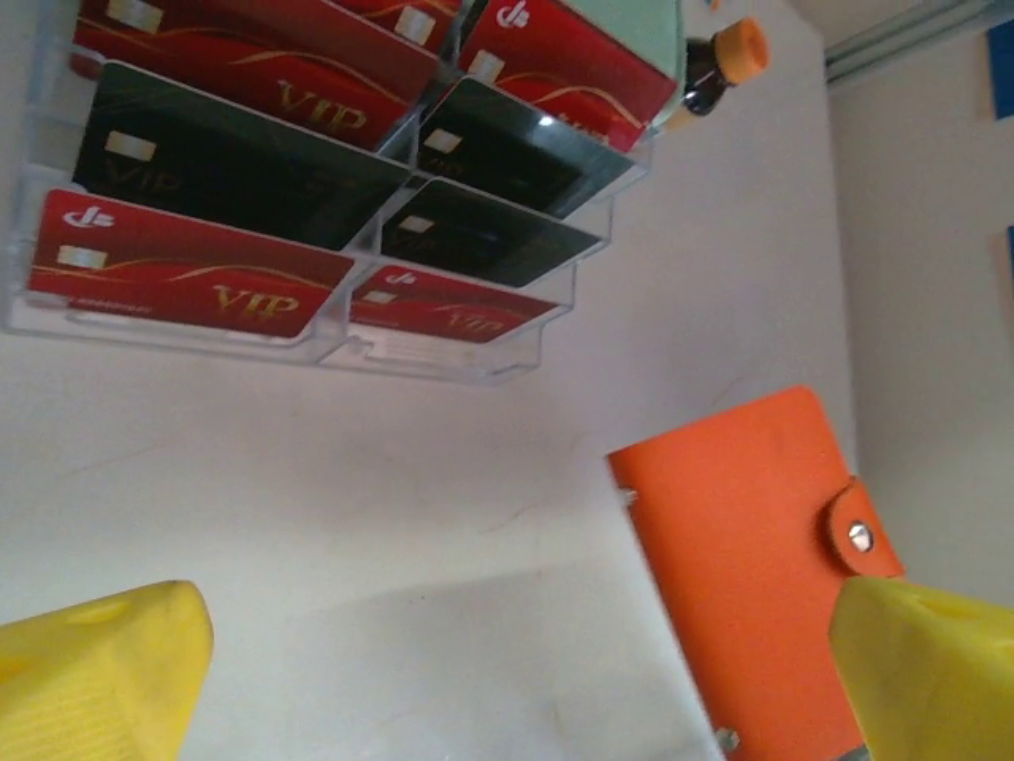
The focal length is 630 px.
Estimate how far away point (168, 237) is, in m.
0.18
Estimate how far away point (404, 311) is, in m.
0.26
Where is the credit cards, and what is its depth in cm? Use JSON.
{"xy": [238, 175], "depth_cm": 18.6}
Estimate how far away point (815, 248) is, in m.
0.60
